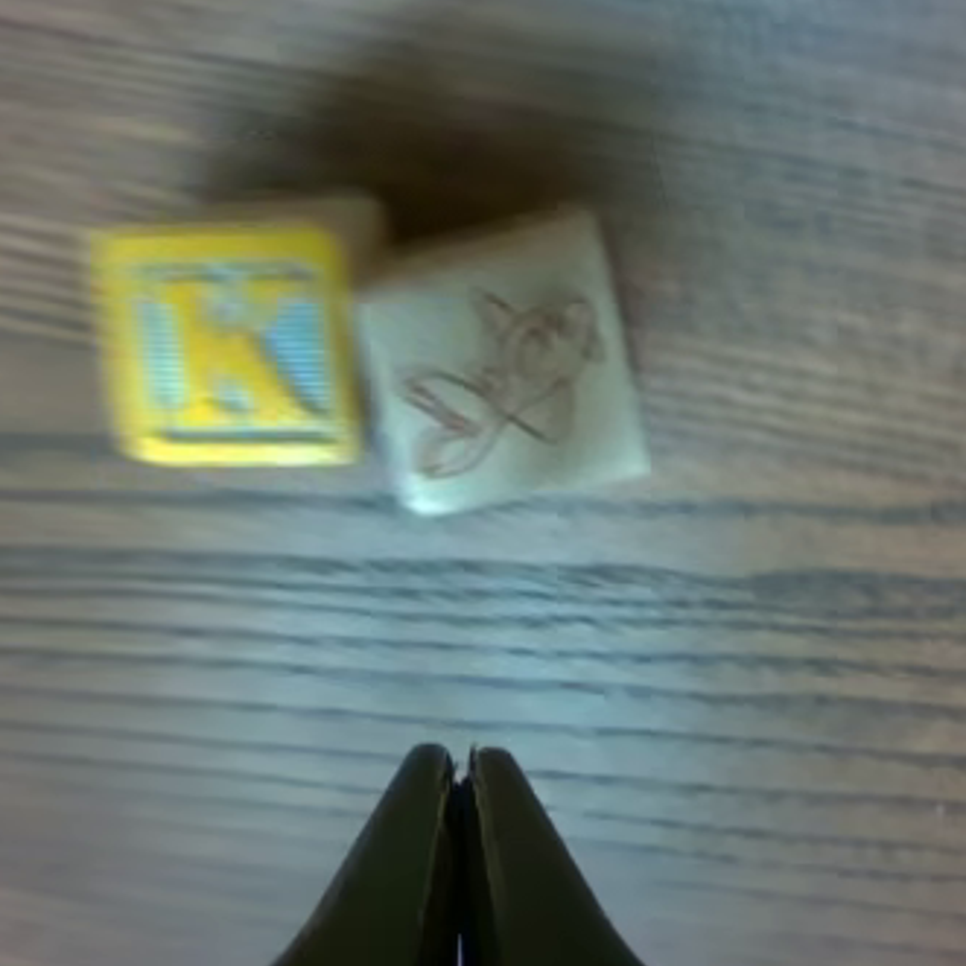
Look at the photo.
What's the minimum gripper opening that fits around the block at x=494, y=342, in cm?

3.0

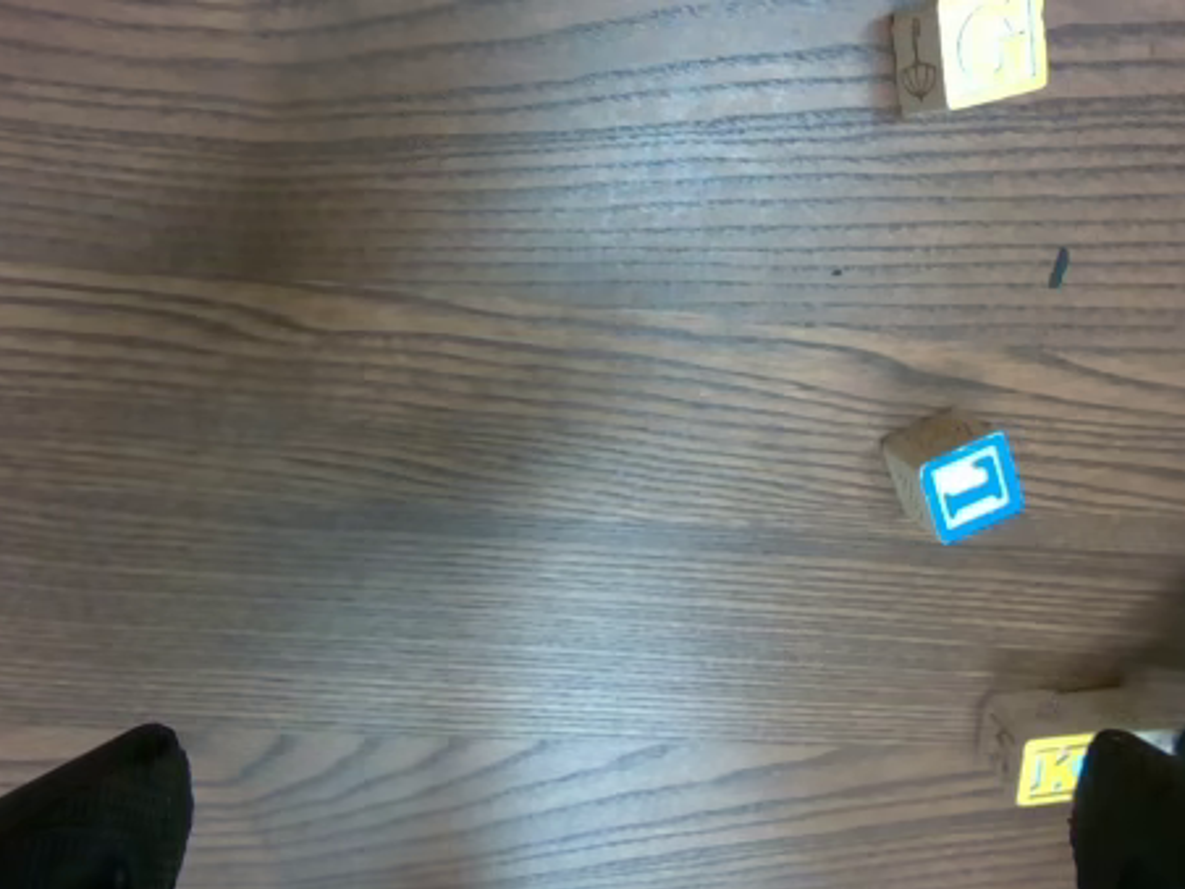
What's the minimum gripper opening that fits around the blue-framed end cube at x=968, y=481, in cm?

3.1

